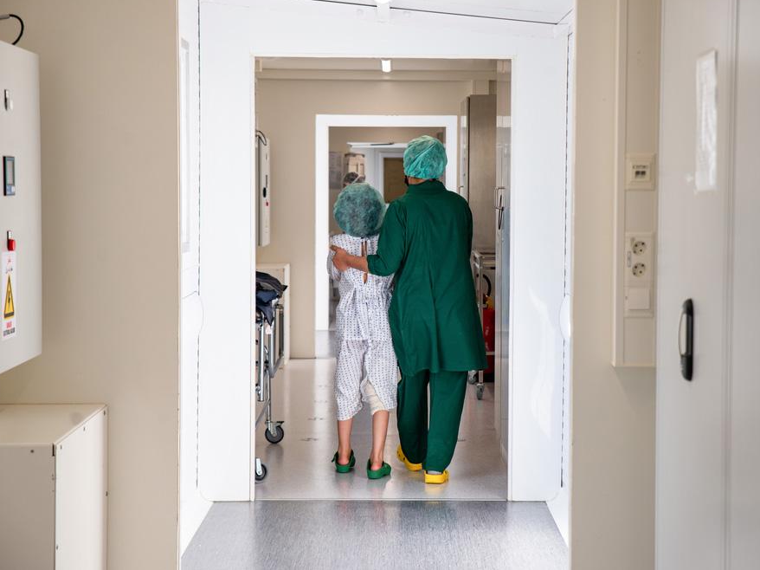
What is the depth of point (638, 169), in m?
2.777
